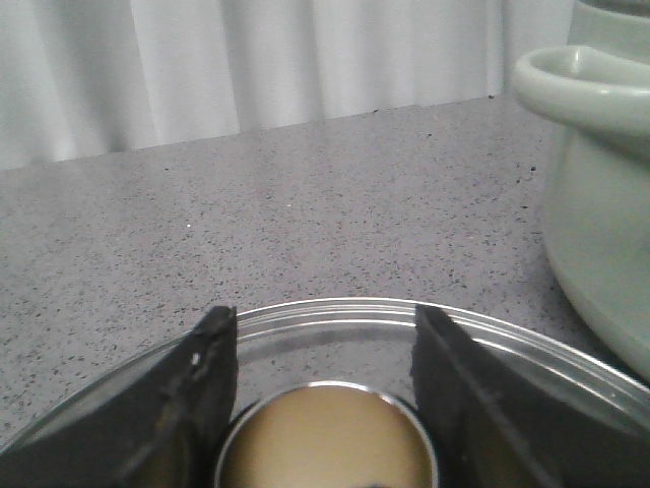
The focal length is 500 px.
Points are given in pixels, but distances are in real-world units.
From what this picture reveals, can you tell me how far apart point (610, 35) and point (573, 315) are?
0.129m

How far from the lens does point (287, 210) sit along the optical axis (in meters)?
0.369

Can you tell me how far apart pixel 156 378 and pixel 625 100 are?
116mm

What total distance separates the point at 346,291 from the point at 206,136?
13.34 inches

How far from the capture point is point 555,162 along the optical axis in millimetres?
206

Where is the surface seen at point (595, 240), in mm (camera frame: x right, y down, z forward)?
(94, 6, 176)

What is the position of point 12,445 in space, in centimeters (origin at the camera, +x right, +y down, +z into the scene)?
(-11.3, 8.0, 18.2)

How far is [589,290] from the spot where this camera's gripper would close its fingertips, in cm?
11.9

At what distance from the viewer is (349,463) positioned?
91mm

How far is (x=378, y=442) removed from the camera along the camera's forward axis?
0.311 ft

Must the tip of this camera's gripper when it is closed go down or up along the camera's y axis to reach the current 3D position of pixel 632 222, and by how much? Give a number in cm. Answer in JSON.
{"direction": "up", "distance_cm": 3.4}

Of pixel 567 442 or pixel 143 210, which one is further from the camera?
pixel 143 210

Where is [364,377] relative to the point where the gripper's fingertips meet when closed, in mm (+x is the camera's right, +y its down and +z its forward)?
(17, 33, 99)

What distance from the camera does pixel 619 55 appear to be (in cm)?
15.2

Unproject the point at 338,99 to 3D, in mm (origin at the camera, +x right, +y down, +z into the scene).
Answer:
(14, -136, 549)

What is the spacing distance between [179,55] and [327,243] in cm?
30.0

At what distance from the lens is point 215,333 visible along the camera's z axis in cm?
9.8

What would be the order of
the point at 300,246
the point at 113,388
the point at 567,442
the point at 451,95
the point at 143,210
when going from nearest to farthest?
1. the point at 567,442
2. the point at 113,388
3. the point at 300,246
4. the point at 143,210
5. the point at 451,95

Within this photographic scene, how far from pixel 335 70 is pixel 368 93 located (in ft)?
0.140

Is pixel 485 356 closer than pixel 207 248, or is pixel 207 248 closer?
pixel 485 356

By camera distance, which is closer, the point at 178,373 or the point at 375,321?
the point at 178,373

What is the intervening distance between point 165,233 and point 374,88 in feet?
0.960

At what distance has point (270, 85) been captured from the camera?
53.7 cm

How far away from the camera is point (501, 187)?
1.174 ft

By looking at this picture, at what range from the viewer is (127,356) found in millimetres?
247

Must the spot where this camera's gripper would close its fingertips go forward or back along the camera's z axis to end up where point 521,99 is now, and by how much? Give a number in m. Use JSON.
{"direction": "forward", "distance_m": 0.034}

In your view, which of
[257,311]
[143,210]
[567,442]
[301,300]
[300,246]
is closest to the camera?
[567,442]
